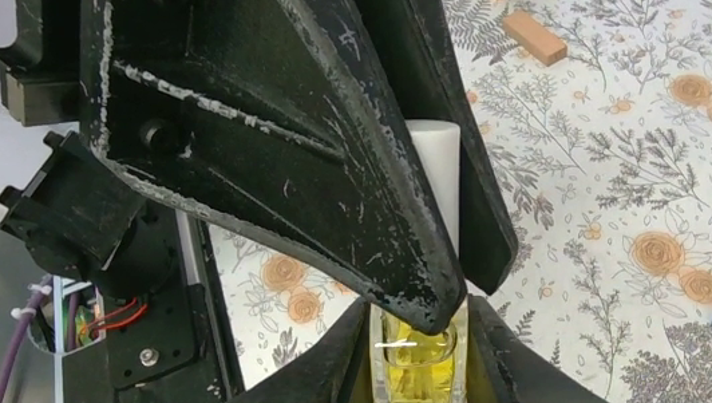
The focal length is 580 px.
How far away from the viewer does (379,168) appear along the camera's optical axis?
0.10m

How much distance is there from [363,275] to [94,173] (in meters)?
0.35

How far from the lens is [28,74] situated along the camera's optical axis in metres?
0.12

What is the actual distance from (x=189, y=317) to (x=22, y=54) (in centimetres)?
38.3

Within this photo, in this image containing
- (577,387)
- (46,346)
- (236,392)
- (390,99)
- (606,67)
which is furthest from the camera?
(606,67)

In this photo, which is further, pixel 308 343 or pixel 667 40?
pixel 667 40

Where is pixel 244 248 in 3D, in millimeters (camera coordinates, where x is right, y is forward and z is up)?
(-96, 521, -42)

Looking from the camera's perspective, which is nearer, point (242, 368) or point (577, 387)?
point (577, 387)

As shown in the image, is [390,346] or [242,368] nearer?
[390,346]

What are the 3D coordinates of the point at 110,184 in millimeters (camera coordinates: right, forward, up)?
(-167, 418, 11)

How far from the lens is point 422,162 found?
10.9 centimetres

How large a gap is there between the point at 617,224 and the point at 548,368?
1.321 ft

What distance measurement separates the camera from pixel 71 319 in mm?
519

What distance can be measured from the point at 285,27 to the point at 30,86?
56 mm

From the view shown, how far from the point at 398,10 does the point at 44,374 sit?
489mm

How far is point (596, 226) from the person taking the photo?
0.45 m

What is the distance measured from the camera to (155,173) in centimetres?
12.4

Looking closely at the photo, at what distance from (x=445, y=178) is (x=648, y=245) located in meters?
0.39

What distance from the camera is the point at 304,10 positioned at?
9.7cm

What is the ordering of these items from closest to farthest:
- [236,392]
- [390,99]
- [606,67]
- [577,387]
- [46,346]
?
[577,387] → [390,99] → [236,392] → [46,346] → [606,67]

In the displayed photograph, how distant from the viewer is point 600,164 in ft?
1.60

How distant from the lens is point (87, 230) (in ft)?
1.34

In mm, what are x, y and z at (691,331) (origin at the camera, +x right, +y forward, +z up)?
(242, 387, -93)
